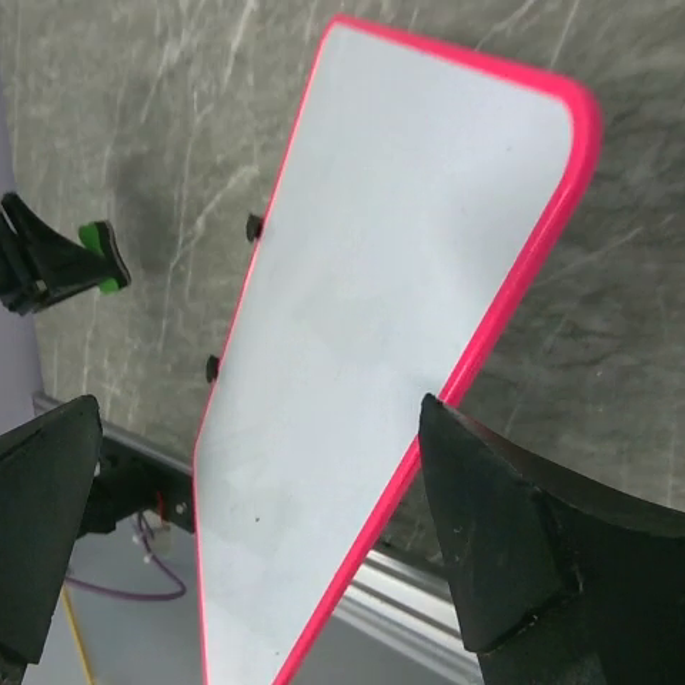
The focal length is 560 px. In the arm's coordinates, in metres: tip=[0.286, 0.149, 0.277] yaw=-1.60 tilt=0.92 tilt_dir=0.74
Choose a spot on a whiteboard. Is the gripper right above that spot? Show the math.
Whiteboard: at (380, 328)
Spot straight below the gripper: (415, 345)
Error right in the image ~ -0.026 m
Error up in the image ~ -0.002 m
Image right, in the arm's axes = (cos(yaw), sin(yaw)) = (cos(-1.60), sin(-1.60)) = (-0.029, -1.000)
Image up, in the arm's axes = (-sin(yaw), cos(yaw)) = (1.000, -0.029)
Move = error right * image right + error up * image up = -0.026 * (-0.029, -1.000) + (-0.002) * (1.000, -0.029) = (-0.001, 0.026) m
Goal = tip + move = (0.286, 0.149) + (-0.001, 0.026) = (0.285, 0.175) m
Distance to move = sqrt((-0.001)**2 + 0.026**2) = 0.026 m
Lined up (within 0.02 m)? 0.026 >= 0.02, so no
